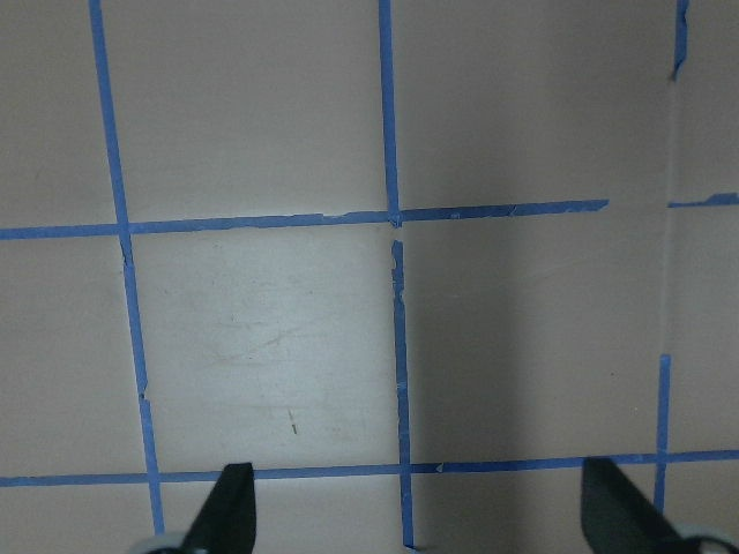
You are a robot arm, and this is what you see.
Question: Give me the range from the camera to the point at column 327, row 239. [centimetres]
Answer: 47.3cm.

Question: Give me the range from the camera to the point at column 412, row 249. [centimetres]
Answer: 47.3cm.

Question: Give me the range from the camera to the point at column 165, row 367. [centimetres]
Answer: 49.4cm.

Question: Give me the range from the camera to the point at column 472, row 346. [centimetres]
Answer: 48.7cm.

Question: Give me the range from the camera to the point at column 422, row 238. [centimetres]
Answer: 47.1cm.

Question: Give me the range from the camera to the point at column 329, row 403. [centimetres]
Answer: 49.8cm.

